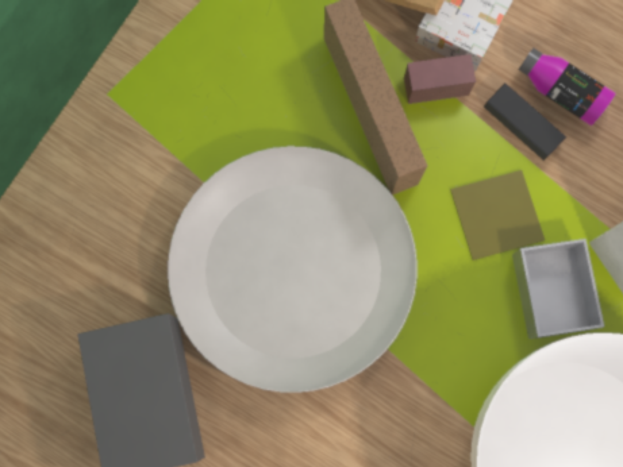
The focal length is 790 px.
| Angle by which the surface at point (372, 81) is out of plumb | 90° |
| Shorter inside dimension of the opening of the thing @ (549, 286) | 2.6 inches |
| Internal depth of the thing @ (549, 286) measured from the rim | 1.4 inches |
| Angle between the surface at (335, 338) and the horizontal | 1° |
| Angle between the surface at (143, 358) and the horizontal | 0° |
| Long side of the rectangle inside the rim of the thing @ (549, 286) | 3.6 inches |
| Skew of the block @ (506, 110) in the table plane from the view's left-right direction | 44° |
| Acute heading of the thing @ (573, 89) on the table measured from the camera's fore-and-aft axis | 53° |
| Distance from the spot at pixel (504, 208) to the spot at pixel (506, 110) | 4.4 inches |
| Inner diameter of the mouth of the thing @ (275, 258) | 10.6 inches |
